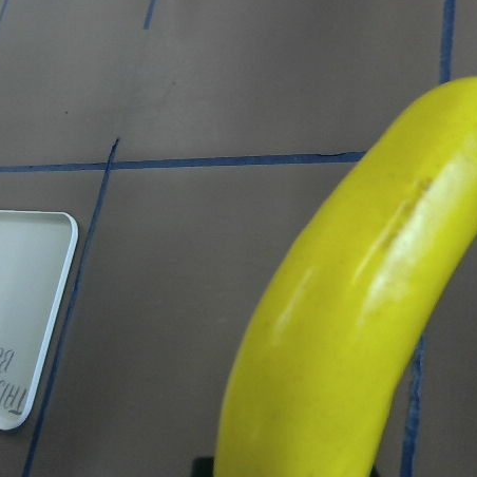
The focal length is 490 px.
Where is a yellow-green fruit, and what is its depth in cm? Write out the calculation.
Pixel: (349, 298)
Edges: (292, 247), (431, 312)
Apparent size = sqrt((431 - 292)**2 + (312 - 247)**2) = 153 px
Physical size ~ 3.9 cm
Distance from the camera = focal length * physical size / apparent size = 490 * 3.9 / 153 = 12.5 cm
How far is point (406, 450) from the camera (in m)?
0.363
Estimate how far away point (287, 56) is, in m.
0.538
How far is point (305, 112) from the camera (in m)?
0.503
